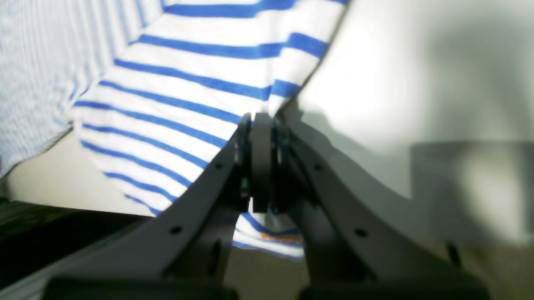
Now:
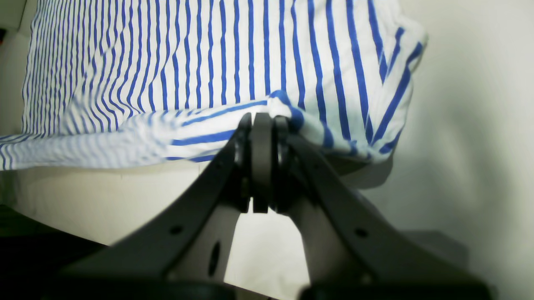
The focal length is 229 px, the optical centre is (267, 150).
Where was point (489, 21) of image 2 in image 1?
out of view
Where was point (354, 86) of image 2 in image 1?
out of view
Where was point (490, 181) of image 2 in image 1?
out of view
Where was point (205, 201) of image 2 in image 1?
on the gripper
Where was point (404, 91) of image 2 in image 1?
out of view
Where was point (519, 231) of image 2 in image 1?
out of view
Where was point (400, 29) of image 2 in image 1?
out of view
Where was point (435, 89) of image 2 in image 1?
out of view
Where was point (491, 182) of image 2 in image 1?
out of view
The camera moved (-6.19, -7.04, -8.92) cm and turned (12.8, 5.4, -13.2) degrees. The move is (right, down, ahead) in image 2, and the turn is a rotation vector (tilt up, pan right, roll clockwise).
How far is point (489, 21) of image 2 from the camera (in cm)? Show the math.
In image 1: out of view, so can't triangulate
Estimated depth ≈ 16.4 cm
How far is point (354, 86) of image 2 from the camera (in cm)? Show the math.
In image 1: out of view, so can't triangulate
Estimated depth ≈ 20.1 cm
